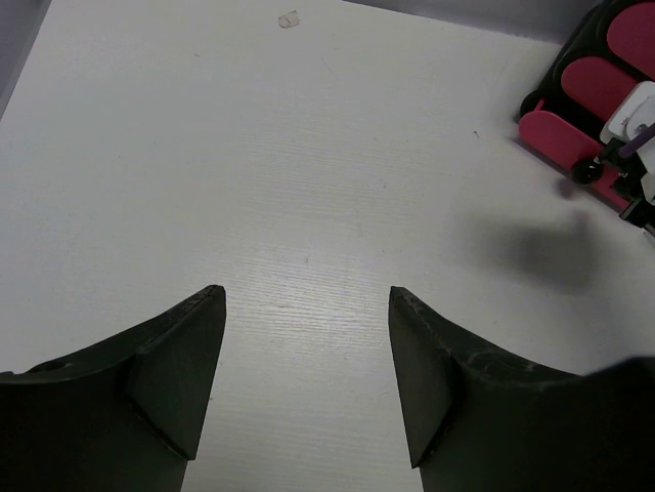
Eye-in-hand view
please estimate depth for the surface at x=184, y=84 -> I'd estimate 0.443 m.
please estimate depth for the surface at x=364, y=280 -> I'd estimate 0.399 m.
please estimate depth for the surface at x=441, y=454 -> I'd estimate 0.083 m.
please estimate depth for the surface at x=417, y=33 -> I'd estimate 0.514 m.
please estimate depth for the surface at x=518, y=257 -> I'd estimate 0.431 m.
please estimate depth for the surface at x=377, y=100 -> I'd estimate 0.471 m.
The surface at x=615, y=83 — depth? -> 0.384 m from the camera.
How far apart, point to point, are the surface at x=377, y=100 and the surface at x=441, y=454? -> My estimate is 0.446 m.
